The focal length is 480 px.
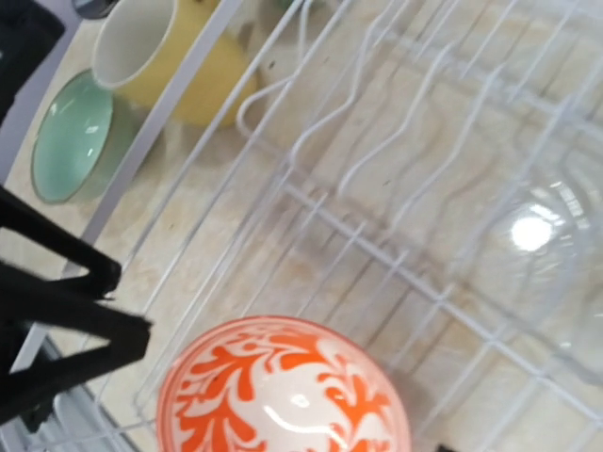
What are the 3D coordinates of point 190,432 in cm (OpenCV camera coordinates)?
(-5.2, 10.1, 22.2)

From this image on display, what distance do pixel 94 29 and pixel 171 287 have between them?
0.360 meters

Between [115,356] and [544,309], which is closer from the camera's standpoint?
[115,356]

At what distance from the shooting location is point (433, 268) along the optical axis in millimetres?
259

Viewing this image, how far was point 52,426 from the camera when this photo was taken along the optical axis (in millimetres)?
401

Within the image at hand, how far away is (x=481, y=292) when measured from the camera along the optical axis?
24.3 cm

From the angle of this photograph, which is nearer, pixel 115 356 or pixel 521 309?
pixel 115 356

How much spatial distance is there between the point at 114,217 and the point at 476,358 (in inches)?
12.68

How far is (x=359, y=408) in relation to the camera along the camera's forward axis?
223 mm

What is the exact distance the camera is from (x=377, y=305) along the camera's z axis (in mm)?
272

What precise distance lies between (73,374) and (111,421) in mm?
243

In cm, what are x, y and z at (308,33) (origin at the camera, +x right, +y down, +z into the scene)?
(0.9, -14.4, 34.4)

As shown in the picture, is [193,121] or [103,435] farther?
[103,435]

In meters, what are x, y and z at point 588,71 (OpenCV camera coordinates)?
(0.161, -0.086, 0.234)

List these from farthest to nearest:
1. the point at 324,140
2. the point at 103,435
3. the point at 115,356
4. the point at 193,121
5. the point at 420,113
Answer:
the point at 103,435, the point at 193,121, the point at 324,140, the point at 420,113, the point at 115,356

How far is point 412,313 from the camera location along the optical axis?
260 millimetres

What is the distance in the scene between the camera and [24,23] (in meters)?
0.125

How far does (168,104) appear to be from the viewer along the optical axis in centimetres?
23.3

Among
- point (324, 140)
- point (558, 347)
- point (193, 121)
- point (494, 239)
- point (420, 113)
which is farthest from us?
point (193, 121)

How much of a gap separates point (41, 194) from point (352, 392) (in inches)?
12.10

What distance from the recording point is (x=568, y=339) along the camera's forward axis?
0.215 metres

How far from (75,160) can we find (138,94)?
16.6 centimetres

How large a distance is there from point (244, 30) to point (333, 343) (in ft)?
0.913
